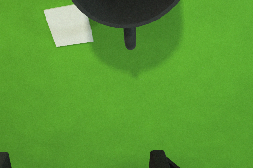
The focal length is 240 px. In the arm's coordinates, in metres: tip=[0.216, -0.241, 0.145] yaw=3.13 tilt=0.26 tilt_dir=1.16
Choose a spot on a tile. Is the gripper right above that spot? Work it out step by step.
Tile: pixel (68, 25)
Where the gripper would land: (105, 14)
Gap right in the picture ~ -0.043 m
Gap up in the picture ~ -0.013 m
Picture right, in the arm's axes = (cos(yaw), sin(yaw)) = (cos(3.13), sin(3.13)) = (-1.000, 0.012)
Picture up, in the arm's axes = (-sin(yaw), cos(yaw)) = (-0.012, -1.000)
Move = gap right * picture right + gap up * picture up = -0.043 * (-1.000, 0.012) + (-0.013) * (-0.012, -1.000) = (0.043, 0.012) m
New position = tip + move = (0.216, -0.241) + (0.043, 0.012) = (0.259, -0.229) m
Length of the move = sqrt(0.043**2 + 0.012**2) = 0.045 m
Lined up (within 0.02 m)? 0.045 >= 0.02, so no
